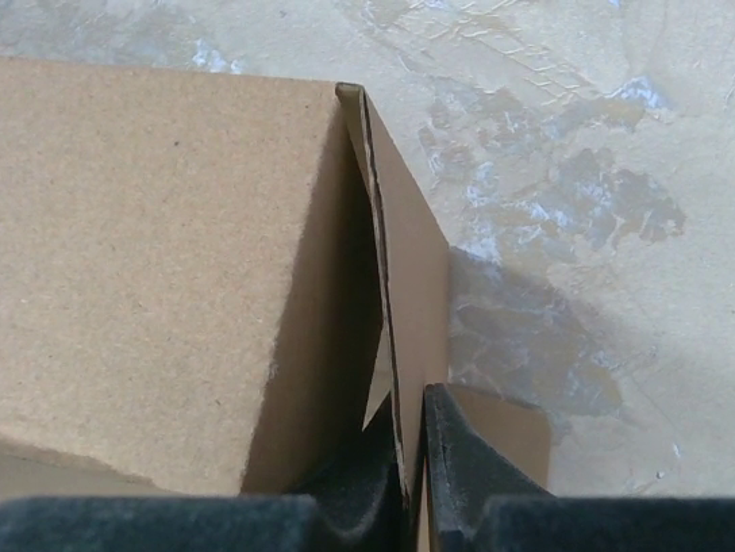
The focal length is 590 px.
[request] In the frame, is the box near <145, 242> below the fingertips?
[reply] No.
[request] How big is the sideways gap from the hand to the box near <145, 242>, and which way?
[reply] Left by 4.0 centimetres.
